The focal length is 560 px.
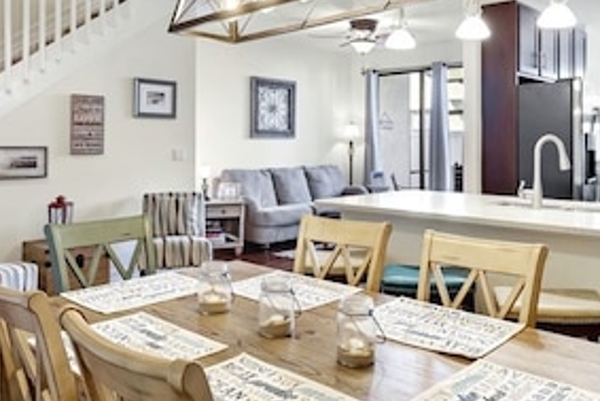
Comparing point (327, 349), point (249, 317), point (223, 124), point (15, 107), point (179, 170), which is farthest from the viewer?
point (223, 124)

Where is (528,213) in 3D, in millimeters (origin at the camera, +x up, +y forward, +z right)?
(-58, 2871, 1209)

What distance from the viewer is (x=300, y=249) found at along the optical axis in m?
2.52

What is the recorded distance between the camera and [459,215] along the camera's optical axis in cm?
282

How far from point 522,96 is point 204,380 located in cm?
427

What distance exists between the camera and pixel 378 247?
225cm

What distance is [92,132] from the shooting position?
516 cm

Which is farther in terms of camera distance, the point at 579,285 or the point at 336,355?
the point at 579,285

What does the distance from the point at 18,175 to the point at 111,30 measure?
1500mm

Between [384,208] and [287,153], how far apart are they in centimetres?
513

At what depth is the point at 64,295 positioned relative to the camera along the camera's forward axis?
2.14 m

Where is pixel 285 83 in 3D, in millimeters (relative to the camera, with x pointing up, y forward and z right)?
(1704, 7988, -182)

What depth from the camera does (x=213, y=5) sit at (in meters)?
2.05

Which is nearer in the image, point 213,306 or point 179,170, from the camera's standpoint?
point 213,306

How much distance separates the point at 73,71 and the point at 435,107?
15.5ft

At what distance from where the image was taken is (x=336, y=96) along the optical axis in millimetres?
8709

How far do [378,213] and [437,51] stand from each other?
17.0ft

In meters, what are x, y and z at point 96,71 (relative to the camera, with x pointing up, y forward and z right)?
(1.19, 5.15, -1.81)

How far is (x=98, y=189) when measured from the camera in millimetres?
5314

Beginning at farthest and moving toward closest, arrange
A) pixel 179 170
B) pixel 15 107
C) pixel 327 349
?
pixel 179 170, pixel 15 107, pixel 327 349

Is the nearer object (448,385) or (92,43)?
(448,385)

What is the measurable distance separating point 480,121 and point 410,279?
2581 millimetres

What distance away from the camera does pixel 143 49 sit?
5.43 meters
